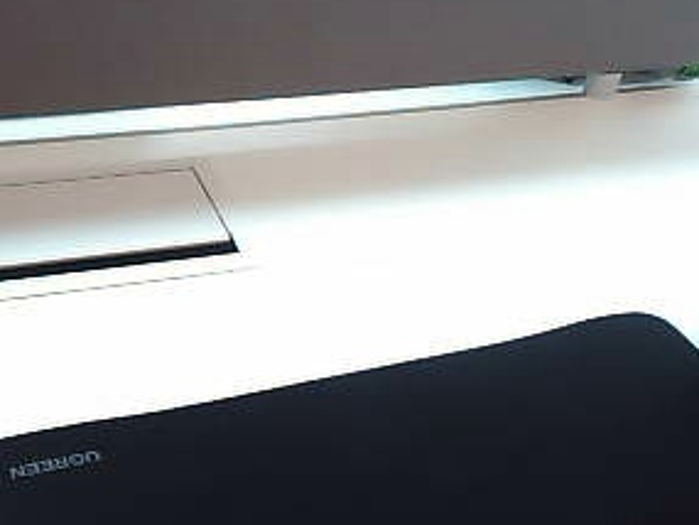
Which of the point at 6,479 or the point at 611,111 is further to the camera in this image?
the point at 611,111

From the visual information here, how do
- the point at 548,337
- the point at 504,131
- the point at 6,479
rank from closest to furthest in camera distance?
the point at 6,479, the point at 548,337, the point at 504,131

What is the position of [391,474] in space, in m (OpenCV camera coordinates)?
(0.018, 0.090, 0.464)

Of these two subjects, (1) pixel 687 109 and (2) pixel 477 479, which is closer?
(2) pixel 477 479

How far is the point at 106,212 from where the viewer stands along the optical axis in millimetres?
614

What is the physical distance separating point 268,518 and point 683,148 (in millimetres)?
448

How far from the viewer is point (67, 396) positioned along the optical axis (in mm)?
488

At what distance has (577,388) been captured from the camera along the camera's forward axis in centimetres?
52.7

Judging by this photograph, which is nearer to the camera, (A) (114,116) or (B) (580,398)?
(B) (580,398)

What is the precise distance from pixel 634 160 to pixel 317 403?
33.7 cm

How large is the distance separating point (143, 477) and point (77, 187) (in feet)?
0.769

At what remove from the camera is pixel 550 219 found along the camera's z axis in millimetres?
661

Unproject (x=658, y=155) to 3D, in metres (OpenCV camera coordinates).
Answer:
(0.203, -0.070, 0.743)

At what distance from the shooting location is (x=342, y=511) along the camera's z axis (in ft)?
1.455

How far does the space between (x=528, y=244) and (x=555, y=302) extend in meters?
0.057

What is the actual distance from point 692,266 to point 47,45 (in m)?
0.383

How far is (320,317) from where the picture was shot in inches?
21.88

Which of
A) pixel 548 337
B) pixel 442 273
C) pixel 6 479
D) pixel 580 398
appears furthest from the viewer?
pixel 442 273

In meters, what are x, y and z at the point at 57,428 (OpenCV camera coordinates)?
(-0.123, 0.070, 0.465)

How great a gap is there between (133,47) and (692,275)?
0.344 metres

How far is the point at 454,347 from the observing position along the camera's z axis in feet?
1.801

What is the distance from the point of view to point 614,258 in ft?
2.081

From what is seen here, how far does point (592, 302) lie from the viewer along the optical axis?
59.4cm
